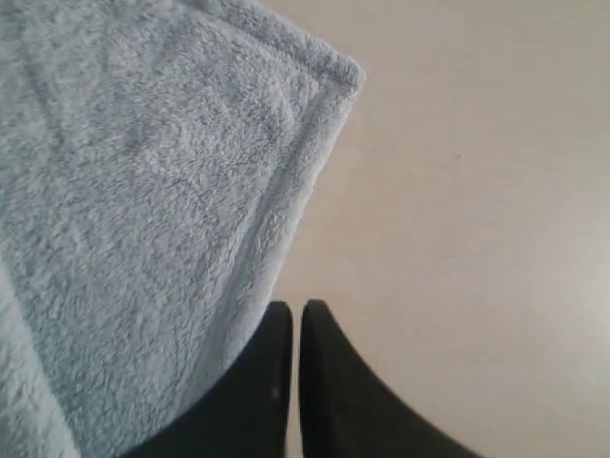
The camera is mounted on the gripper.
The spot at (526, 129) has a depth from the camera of 0.29 metres.
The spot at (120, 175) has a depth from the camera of 0.21 metres.
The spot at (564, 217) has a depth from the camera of 0.30 metres.
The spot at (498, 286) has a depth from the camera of 0.28 metres.
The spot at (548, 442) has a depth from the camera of 0.28 metres.
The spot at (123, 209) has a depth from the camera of 0.21 metres.
